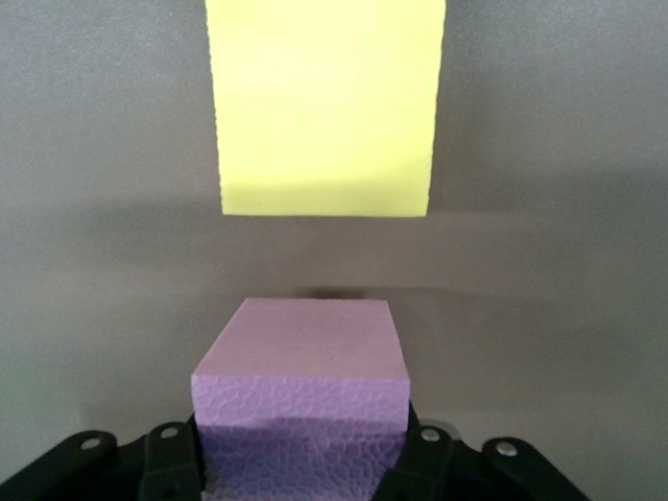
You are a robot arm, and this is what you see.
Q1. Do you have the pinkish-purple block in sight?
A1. Yes.

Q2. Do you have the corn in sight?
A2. No.

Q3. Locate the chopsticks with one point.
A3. No chopsticks in this image.

